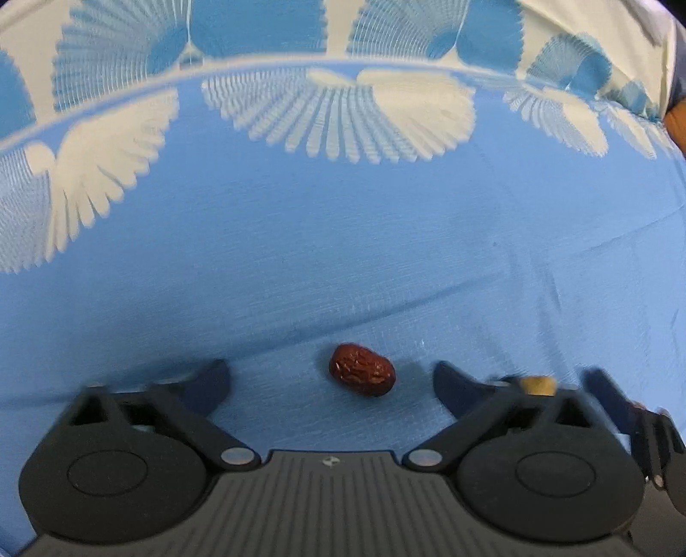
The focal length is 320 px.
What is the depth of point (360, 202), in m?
0.201
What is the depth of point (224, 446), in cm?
6.3
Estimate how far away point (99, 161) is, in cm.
19.8
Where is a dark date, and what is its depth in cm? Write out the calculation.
Position in the image: (365, 372)
Edge pixels: (332, 354), (392, 386)
Apparent span = sqrt((392 - 332)^2 + (386 - 354)^2) = 68 px
Real span: about 3.3 cm
Depth = focal length * real span / apparent span = 320 * 3.3 / 68 = 15.5 cm
